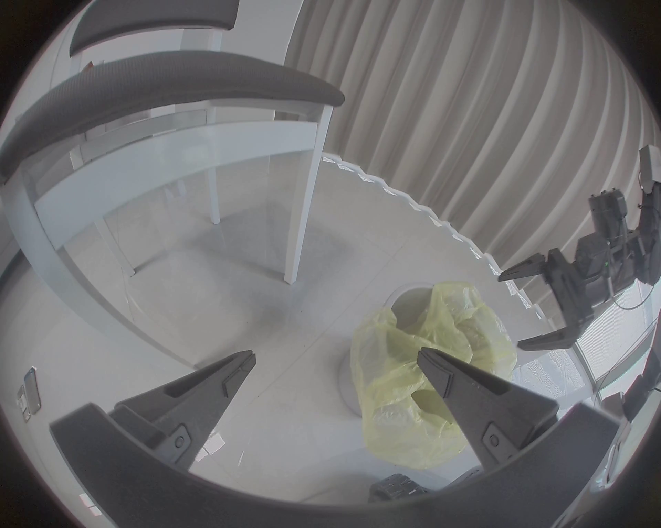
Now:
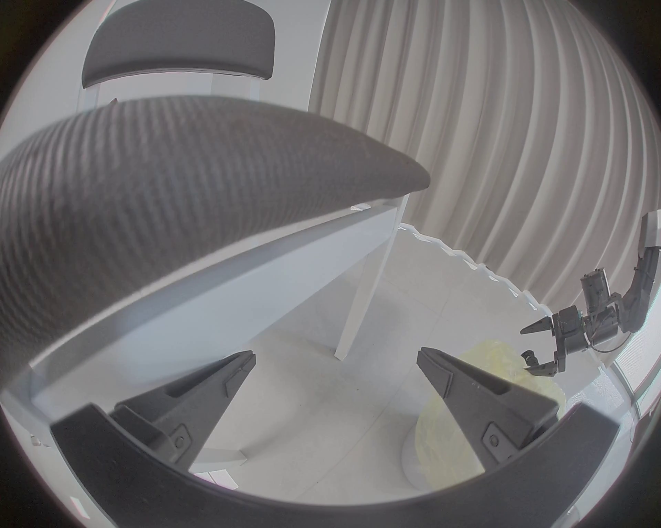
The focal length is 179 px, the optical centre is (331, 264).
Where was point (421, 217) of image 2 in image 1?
[391, 170]
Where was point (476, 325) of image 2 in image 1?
[429, 271]
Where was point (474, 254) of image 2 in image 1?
[439, 212]
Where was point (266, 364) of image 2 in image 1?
[220, 288]
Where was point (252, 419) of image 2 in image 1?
[204, 335]
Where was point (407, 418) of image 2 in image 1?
[346, 341]
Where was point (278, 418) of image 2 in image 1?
[227, 334]
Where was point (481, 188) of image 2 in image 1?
[451, 148]
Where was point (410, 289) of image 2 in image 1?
[366, 232]
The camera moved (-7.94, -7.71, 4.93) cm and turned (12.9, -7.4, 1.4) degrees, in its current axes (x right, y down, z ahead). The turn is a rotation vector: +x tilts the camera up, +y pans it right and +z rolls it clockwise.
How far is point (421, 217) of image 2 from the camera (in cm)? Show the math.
Same point in image 1: (391, 170)
Lens distortion: too large to triangulate
Estimated depth ≈ 122.9 cm
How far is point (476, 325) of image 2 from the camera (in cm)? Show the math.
Same point in image 1: (429, 271)
Lens distortion: too large to triangulate
Estimated depth ≈ 59.0 cm
